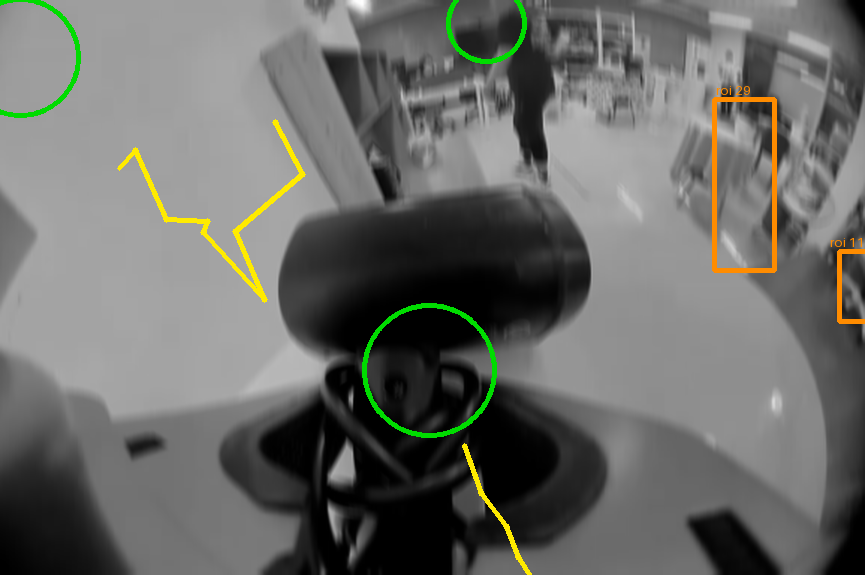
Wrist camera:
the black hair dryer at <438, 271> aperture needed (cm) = 6.0
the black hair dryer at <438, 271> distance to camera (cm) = 7.4
